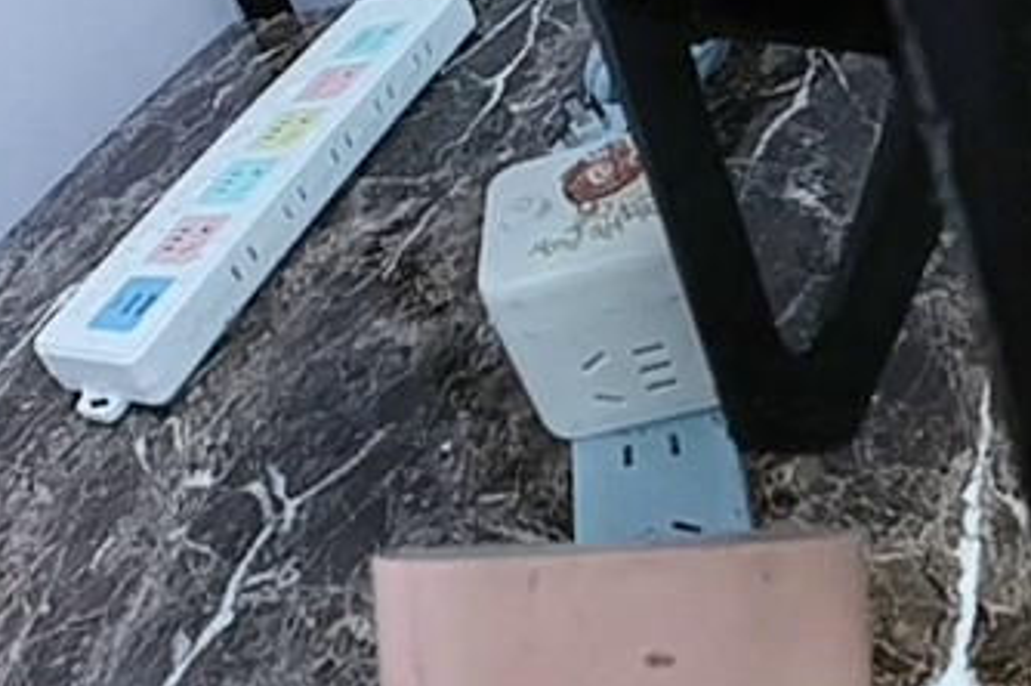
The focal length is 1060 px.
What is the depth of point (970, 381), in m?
0.294
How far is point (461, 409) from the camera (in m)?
0.349
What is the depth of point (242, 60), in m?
0.688
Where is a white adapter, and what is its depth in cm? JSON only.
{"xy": [578, 279], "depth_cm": 24.9}
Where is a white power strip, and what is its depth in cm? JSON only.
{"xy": [128, 341], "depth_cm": 39.0}
